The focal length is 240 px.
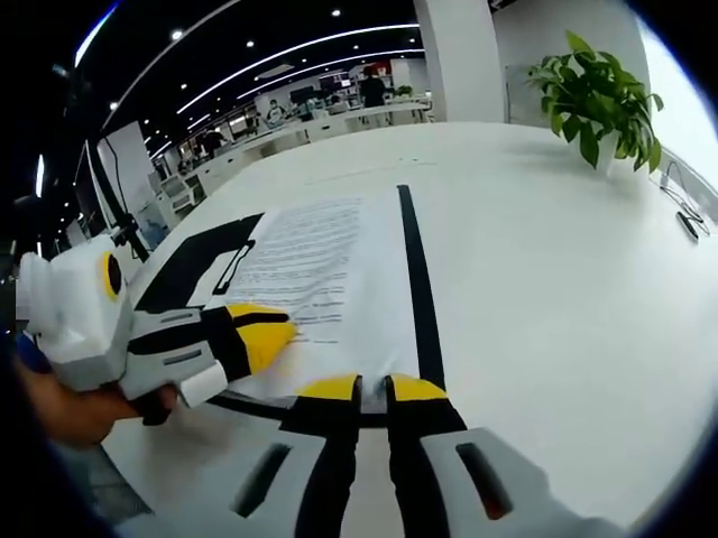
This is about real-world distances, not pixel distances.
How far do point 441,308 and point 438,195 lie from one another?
0.629 feet

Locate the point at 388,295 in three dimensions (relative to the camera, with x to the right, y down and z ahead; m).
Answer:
(0.015, 0.015, 0.173)

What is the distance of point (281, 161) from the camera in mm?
739

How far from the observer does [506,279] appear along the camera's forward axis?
0.574ft

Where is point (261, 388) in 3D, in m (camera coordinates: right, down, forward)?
(-0.069, 0.074, 0.131)

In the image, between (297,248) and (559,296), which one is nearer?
(559,296)

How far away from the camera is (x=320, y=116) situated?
2730 mm

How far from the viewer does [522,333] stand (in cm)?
13.8

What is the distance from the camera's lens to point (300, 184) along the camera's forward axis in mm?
461

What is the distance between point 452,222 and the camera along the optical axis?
0.248m

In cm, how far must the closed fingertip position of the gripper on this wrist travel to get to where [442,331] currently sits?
6.0

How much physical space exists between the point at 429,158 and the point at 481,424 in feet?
1.525

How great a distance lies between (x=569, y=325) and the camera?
5.05 inches

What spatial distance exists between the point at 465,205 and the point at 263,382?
0.927ft

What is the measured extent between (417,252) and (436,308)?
0.221 feet

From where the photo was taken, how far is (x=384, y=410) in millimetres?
120

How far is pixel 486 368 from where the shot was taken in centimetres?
12.8

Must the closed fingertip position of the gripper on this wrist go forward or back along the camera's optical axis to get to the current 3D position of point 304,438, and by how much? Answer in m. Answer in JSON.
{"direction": "back", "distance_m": 0.067}

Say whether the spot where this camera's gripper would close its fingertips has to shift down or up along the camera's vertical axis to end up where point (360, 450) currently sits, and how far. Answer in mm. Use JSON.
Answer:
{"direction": "down", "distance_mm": 37}

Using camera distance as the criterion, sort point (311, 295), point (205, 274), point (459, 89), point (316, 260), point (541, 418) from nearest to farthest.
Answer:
point (541, 418) < point (311, 295) < point (316, 260) < point (205, 274) < point (459, 89)

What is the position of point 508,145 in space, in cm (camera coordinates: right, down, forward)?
(37.1, -34.5, 47.7)

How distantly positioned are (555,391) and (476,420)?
0.189 feet

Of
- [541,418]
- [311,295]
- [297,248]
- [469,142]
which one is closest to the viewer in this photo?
[541,418]

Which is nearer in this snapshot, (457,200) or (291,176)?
(457,200)

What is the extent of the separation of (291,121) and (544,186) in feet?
19.227

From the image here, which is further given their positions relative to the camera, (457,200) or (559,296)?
(457,200)

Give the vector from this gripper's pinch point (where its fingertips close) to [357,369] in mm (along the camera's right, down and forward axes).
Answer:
(-11, -6, 7)
